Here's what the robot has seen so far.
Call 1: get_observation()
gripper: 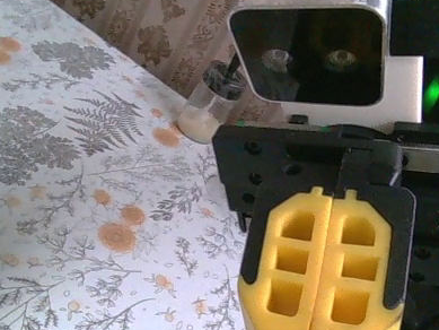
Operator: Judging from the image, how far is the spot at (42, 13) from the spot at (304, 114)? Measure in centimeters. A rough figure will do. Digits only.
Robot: 67
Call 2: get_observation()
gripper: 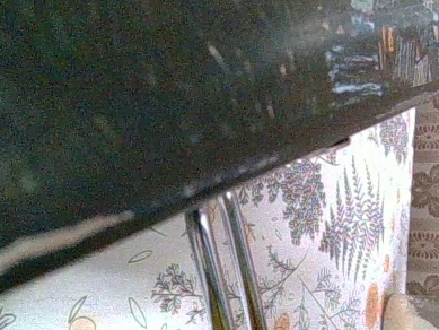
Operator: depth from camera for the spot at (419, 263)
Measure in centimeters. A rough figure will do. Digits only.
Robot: 52
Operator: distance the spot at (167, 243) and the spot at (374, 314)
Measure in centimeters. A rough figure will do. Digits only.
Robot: 29
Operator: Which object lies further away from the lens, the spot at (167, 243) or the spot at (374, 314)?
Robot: spot at (374, 314)
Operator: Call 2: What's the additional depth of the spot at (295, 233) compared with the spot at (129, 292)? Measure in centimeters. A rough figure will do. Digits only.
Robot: 10
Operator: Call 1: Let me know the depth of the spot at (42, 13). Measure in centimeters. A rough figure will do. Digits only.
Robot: 73
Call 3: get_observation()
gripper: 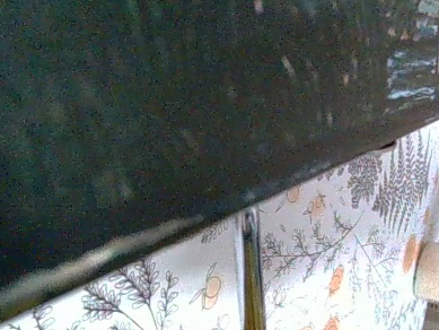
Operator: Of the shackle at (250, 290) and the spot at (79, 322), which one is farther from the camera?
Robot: spot at (79, 322)
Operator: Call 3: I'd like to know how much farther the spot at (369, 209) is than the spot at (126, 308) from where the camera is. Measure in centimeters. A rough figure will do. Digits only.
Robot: 16
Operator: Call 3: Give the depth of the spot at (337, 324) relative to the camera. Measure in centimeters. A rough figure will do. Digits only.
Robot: 29
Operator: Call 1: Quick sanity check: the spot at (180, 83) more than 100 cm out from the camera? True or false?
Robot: false
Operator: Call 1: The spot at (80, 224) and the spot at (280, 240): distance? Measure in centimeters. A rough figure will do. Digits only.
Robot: 36
